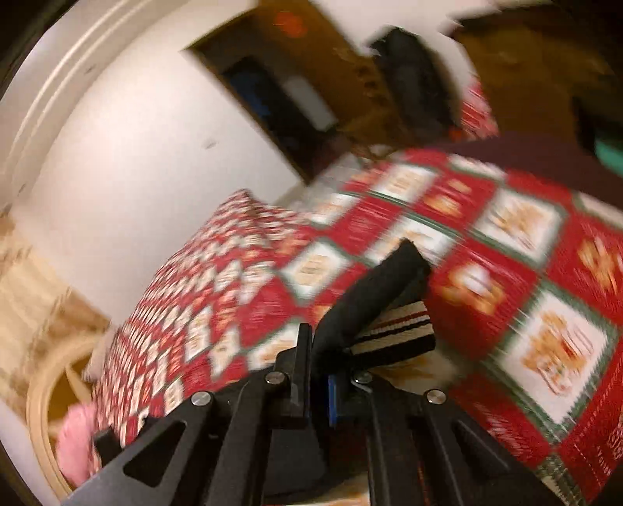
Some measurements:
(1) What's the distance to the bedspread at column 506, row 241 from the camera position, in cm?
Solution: 18
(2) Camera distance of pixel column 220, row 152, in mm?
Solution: 1988
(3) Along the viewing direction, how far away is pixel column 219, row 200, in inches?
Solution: 84
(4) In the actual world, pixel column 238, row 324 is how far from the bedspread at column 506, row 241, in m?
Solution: 0.38
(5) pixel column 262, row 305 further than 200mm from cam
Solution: yes
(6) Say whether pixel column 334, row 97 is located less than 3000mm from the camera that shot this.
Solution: yes
